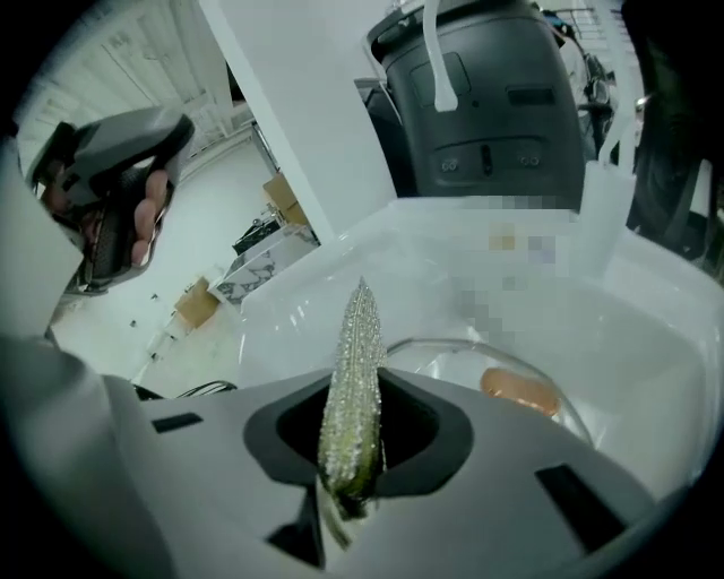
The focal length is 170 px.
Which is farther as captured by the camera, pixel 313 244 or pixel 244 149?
pixel 244 149

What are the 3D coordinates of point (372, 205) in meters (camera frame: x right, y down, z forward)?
(0.031, -0.236, 0.477)

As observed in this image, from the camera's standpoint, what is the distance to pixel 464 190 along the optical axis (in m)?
0.462

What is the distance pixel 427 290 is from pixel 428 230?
0.127m

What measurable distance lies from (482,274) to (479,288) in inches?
1.07

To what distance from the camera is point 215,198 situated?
2.518 meters

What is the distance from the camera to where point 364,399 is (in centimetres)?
7.2

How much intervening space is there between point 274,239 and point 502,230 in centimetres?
108.4

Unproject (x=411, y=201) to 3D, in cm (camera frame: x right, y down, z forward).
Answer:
(12.9, -21.9, 41.5)

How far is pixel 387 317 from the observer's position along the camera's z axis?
0.288 meters

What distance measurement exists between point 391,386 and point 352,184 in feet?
1.553

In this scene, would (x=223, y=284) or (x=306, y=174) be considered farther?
(x=223, y=284)

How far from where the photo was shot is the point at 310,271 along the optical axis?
0.368 metres

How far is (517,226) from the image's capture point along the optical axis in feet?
0.667

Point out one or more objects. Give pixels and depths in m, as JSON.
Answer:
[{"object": "lid", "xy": [453, 361], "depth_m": 0.236}]

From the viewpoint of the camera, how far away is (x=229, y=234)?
291.9cm

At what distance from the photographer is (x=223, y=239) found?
2884 millimetres

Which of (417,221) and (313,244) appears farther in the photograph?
(313,244)
